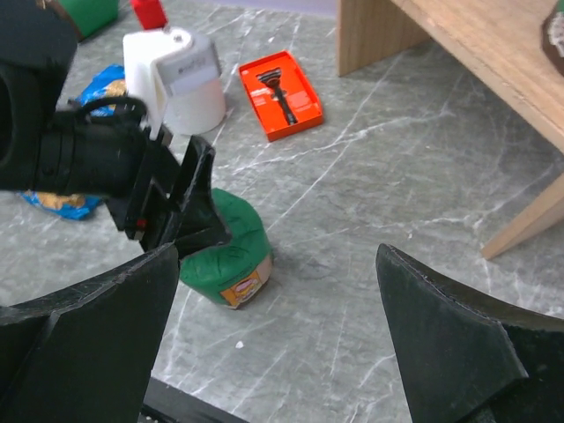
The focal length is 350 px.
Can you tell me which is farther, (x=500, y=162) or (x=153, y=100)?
(x=500, y=162)

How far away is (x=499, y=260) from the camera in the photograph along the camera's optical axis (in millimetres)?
439

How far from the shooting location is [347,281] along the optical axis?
45.0 cm

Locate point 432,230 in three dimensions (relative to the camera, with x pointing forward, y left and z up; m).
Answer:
(0.468, -0.195, -0.028)

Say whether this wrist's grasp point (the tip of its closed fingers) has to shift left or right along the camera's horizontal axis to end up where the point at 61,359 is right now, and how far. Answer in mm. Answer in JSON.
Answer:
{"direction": "left", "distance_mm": 44}

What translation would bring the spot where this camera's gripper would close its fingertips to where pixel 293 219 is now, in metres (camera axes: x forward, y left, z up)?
(0.350, -0.012, 0.004)

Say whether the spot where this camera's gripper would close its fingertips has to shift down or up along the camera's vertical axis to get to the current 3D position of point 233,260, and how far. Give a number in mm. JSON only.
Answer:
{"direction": "down", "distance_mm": 34}

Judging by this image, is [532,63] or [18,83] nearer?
[18,83]

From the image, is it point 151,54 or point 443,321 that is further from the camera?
point 151,54

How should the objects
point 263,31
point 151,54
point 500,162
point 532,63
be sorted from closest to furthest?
point 151,54, point 532,63, point 500,162, point 263,31

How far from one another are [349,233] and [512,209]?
22.4cm

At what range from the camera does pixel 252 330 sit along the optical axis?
436 millimetres

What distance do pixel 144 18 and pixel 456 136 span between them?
0.468 m

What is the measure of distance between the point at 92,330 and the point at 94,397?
1.7 centimetres

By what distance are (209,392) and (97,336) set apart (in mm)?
375

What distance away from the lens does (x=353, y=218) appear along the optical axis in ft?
1.604

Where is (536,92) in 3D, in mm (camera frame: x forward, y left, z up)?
(289, -209, 99)

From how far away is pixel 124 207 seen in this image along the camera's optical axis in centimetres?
25.2

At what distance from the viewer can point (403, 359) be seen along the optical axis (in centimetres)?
11.5

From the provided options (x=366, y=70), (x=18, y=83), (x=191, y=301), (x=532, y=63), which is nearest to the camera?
(x=18, y=83)

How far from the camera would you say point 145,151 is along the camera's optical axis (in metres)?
0.236

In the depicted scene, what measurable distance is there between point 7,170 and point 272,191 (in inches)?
14.05

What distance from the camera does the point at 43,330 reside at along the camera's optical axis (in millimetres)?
68

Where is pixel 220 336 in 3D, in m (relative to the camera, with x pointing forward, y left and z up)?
(0.438, 0.086, -0.160)

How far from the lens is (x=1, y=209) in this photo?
572 millimetres

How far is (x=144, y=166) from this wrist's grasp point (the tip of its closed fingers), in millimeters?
139

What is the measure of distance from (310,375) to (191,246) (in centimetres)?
22.8
